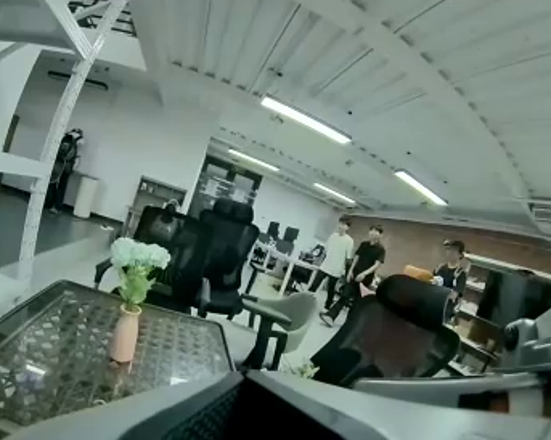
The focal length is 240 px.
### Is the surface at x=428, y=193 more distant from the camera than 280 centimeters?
yes

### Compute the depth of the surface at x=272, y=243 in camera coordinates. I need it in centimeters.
~442.4 centimeters

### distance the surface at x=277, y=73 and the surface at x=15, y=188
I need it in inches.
~173.8 inches

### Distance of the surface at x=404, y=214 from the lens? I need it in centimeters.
~511.3 centimeters

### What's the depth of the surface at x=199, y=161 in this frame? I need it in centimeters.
~436.8 centimeters

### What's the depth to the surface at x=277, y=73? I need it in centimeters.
~277.6 centimeters

